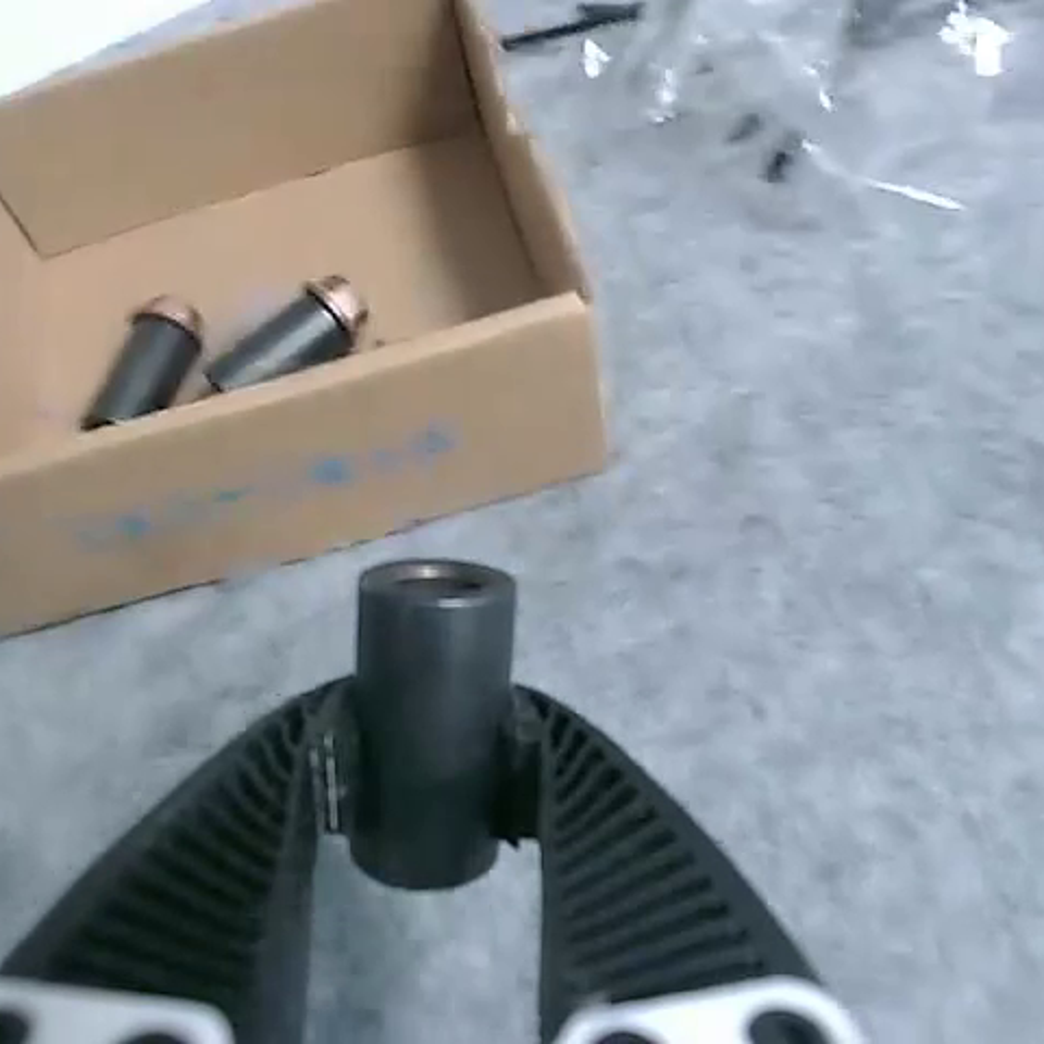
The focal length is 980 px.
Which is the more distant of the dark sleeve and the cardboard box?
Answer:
The cardboard box.
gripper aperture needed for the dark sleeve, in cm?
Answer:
Approx. 1.9 centimetres.
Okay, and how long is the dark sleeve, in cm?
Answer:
Approx. 3.8 centimetres.
